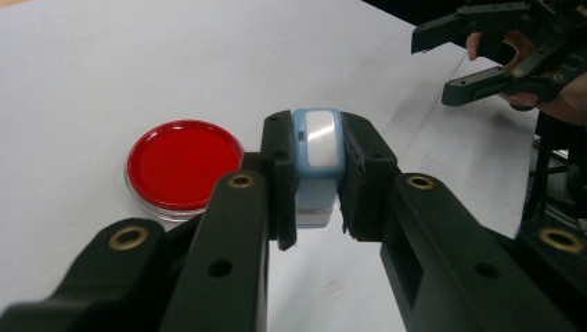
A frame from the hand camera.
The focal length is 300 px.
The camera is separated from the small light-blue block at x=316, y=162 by 9.7 centimeters.
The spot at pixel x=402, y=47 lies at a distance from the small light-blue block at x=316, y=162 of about 35.9 centimeters.
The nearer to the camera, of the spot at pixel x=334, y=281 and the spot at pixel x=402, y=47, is the spot at pixel x=334, y=281.
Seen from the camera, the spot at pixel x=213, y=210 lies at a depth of 6.7 centimeters.
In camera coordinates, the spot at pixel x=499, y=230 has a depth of 23.9 centimeters.
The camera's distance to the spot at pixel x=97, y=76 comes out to 25.4 centimeters.
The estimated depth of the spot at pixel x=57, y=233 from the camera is 17.2 centimeters.
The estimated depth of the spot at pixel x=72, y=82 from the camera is 24.5 centimeters.
